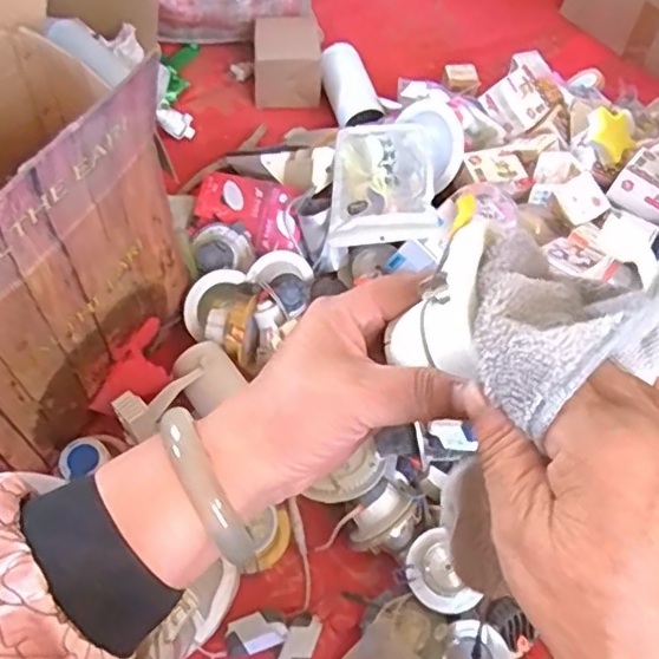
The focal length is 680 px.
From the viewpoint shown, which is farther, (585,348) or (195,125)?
(195,125)

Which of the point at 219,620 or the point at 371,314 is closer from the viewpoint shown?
the point at 371,314

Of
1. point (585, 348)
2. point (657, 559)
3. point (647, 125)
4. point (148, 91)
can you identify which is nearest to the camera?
point (657, 559)

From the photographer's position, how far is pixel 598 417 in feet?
0.70

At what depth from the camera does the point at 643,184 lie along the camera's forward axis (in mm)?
913

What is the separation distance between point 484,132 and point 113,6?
23.54 inches

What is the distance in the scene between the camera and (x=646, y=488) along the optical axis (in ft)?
0.65

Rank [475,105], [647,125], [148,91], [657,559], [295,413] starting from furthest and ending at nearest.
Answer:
[647,125] → [475,105] → [148,91] → [295,413] → [657,559]

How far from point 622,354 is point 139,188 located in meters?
0.52

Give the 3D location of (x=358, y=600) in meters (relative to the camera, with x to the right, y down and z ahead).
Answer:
(0.032, 0.296, 0.741)

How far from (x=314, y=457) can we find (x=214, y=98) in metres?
1.02

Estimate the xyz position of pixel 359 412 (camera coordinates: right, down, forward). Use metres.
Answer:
(0.012, 0.033, 0.272)

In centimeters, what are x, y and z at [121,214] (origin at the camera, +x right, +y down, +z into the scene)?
(-20.2, -11.2, 65.7)

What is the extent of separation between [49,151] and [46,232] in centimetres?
8.6

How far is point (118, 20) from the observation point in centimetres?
105.9

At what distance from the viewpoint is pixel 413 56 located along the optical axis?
4.176ft

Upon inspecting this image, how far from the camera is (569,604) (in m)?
0.20

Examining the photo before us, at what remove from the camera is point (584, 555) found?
0.20 meters

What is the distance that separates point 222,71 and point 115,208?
692 mm

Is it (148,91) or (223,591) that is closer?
(148,91)

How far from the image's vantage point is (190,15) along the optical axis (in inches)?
44.72

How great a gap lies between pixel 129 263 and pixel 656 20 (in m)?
1.08

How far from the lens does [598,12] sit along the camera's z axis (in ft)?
4.40
